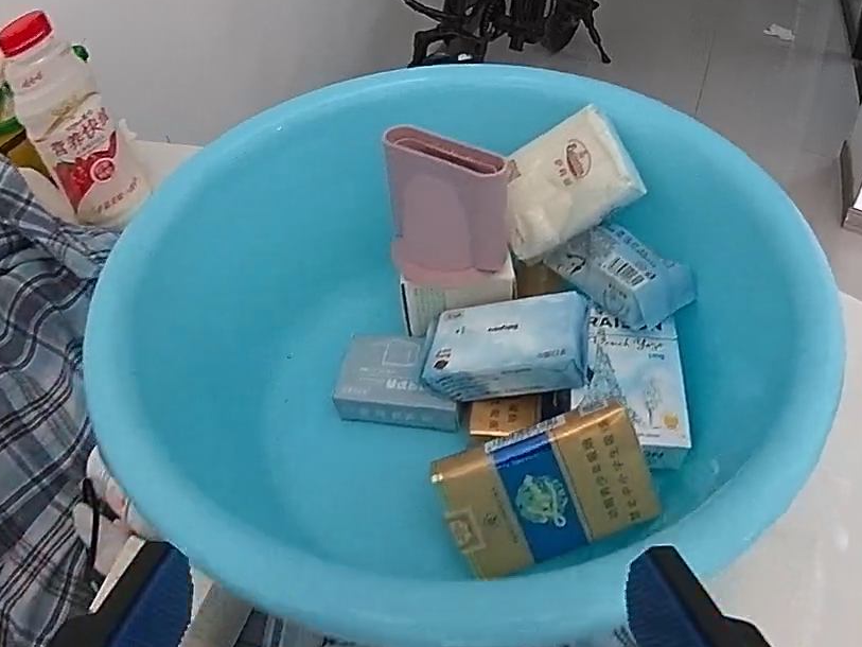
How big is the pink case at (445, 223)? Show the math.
Physical size ~ 7.0 cm
Edge pixels: (445, 138), (445, 287)
Apparent size = 287 - 138 = 149 px
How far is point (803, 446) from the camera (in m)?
0.175
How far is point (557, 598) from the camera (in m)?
0.158
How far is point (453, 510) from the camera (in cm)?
26.5
